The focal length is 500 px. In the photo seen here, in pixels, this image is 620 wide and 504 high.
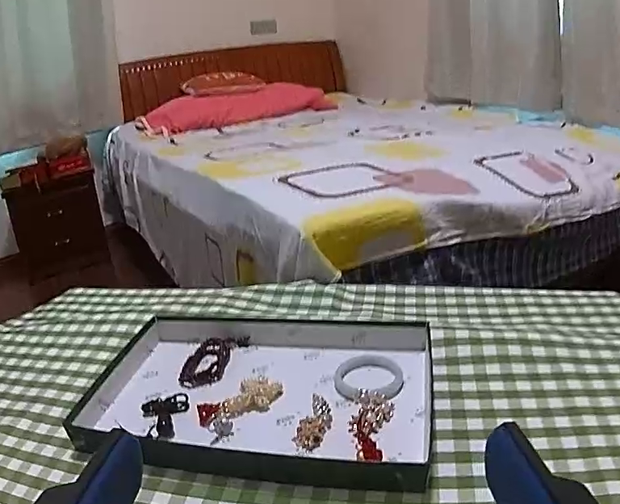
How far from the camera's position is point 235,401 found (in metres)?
0.455

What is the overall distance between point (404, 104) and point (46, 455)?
2348mm

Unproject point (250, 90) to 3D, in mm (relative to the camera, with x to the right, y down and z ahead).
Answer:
(-295, -813, 2389)

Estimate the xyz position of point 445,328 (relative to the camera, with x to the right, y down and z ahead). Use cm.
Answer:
(15.7, 8.7, 55.4)

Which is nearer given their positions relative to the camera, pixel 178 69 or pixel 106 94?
pixel 106 94

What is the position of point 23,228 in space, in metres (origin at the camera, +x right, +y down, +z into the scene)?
(-1.336, -0.137, 2.037)

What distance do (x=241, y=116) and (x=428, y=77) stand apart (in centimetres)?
92.8

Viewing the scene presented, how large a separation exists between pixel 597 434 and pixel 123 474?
423 millimetres

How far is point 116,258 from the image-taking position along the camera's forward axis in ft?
7.562

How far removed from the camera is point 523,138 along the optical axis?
144.5 centimetres

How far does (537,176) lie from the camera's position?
43.59 inches

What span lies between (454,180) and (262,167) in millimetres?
438

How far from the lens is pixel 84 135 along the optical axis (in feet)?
7.652

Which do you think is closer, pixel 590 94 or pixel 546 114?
pixel 590 94

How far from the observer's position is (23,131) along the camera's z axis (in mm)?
2161

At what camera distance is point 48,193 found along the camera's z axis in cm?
206.0

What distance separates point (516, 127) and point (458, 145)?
18.62 inches

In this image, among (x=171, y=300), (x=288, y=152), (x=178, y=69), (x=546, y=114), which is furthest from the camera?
(x=178, y=69)

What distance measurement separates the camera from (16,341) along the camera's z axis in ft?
2.033

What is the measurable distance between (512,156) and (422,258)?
0.565 metres

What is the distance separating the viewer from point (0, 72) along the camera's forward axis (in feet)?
6.567

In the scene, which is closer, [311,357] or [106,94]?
[311,357]

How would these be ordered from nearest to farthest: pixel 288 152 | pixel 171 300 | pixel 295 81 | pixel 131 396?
1. pixel 131 396
2. pixel 171 300
3. pixel 288 152
4. pixel 295 81
